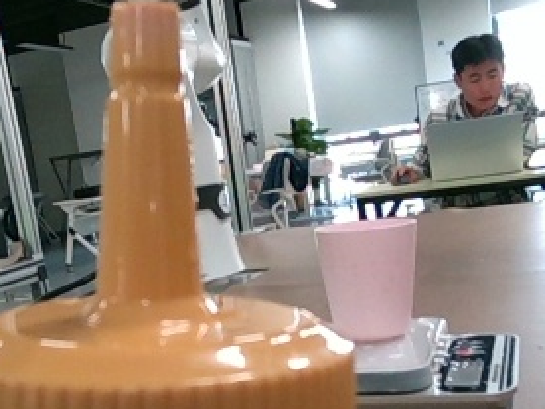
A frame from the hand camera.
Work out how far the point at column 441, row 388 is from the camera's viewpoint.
48.9 cm

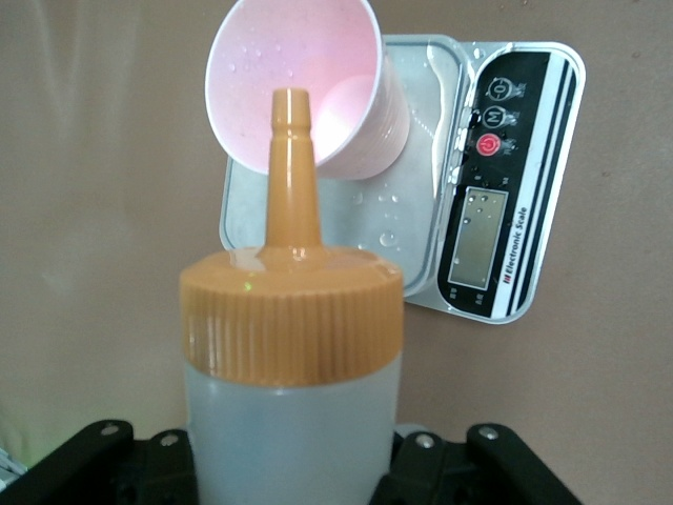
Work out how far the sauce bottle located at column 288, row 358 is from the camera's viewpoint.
7.3 cm

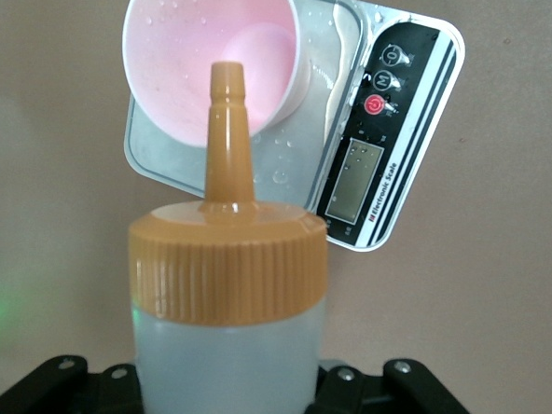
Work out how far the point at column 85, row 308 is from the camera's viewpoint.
37.1 cm

